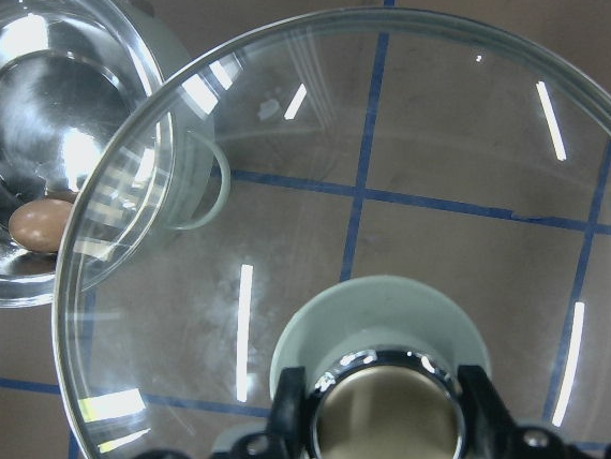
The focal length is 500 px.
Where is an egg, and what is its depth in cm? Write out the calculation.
Pixel: (36, 224)
Opposite edges: (28, 249), (45, 198)
Size in pixels = √((45 − 28)² + (249 − 198)²) = 54 px
True size ≈ 4.2 cm
Depth = focal length × true size / size in pixels = 500 × 4.2 / 54 = 38.9 cm
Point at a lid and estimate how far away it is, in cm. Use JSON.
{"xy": [420, 146], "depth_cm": 45.0}
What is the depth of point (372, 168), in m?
0.463
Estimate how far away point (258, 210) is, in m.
0.390
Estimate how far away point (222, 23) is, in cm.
44.6
